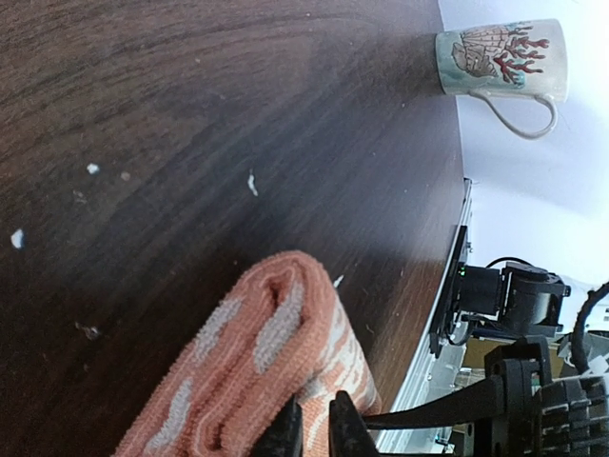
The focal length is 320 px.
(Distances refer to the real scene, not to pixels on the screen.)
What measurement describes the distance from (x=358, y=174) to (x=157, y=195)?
0.344 ft

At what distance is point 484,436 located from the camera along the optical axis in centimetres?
13.9

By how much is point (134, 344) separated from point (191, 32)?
81mm

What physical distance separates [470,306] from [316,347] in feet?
1.147

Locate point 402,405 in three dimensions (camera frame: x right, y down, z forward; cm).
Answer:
(9.0, 16.8, 28.4)

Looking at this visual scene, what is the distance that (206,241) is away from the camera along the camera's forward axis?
0.083 m

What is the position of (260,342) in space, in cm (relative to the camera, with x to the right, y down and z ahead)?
(-1.4, 2.8, 8.2)

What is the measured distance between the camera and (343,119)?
137 millimetres

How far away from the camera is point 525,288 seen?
12.31 inches

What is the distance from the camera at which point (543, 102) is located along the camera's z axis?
0.248 m

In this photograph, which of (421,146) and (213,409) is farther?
(421,146)

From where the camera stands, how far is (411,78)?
0.215 meters

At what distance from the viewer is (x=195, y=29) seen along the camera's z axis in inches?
2.75

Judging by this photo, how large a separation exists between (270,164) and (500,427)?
0.150 metres

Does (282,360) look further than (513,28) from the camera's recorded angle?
No

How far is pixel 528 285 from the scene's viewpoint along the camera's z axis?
31.0cm

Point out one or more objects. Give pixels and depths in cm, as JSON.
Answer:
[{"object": "patterned mug", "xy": [500, 62], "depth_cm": 24.5}]

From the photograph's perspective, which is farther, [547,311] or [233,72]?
[547,311]
